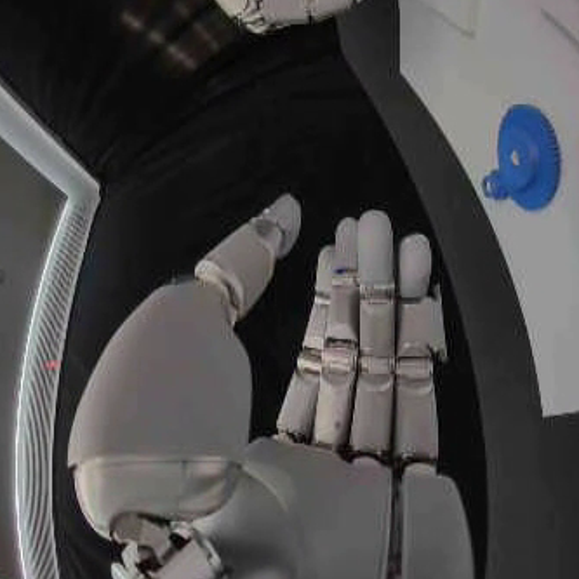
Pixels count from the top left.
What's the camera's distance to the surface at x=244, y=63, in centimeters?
104.8 cm
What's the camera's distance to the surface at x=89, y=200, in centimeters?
130.9 cm
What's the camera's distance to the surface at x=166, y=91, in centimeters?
104.8 cm
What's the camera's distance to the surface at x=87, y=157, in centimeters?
117.5 cm
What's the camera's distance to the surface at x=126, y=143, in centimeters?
123.5 cm
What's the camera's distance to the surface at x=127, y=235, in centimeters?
111.4 cm
